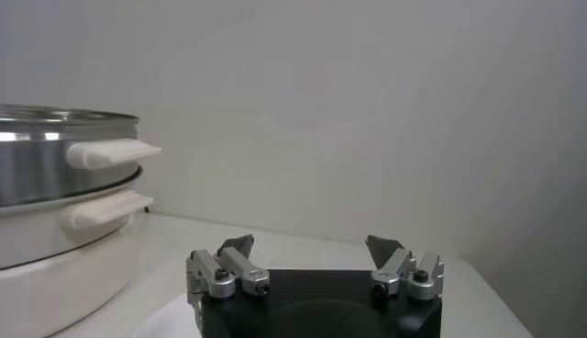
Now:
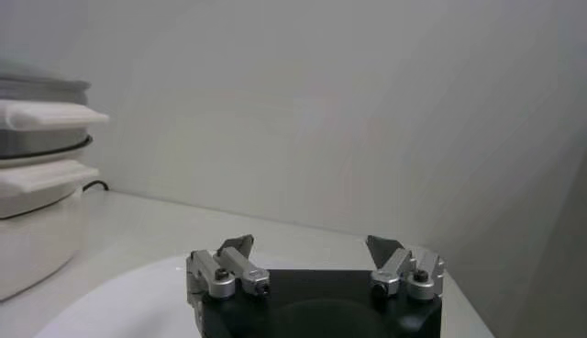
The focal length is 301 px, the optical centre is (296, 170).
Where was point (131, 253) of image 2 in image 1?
[180, 273]
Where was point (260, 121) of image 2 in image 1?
[291, 141]
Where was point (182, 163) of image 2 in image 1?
[218, 183]
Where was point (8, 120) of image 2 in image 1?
[85, 161]
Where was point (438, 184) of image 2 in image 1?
[472, 193]
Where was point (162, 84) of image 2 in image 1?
[197, 110]
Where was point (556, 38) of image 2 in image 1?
out of view
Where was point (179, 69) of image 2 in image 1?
[212, 95]
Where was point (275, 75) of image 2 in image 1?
[304, 96]
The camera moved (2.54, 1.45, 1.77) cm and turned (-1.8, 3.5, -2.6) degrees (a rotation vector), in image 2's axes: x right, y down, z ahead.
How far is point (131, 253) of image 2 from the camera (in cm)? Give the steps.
Match in image 1: (180, 273)
Lens distortion: small
Without the rotation = (180, 273) rotated by (1.8, -3.5, 2.6) degrees = (155, 259)
Parallax in x = 155 - 131 = 24 px
Pixels from centre = 155 - 296 = -141 px
Depth = (focal length · move right - pixels from centre · move ahead) / parallax = (301 · 2.54 - (-141) · 1.77) / 24 = (764.54 - (-249.57)) / 24 = 1014.11 / 24 = 42.3 cm
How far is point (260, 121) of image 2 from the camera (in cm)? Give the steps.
Match in image 1: (291, 141)
Lens distortion: small
Without the rotation = (291, 141) rotated by (1.8, -3.5, 2.6) degrees = (274, 131)
Parallax in x = 274 - 260 = 14 px
Pixels from centre = 274 - 296 = -22 px
Depth = (focal length · move right - pixels from centre · move ahead) / parallax = (301 · 2.54 - (-22) · 1.77) / 14 = (764.54 - (-38.94)) / 14 = 803.48 / 14 = 57.4 cm
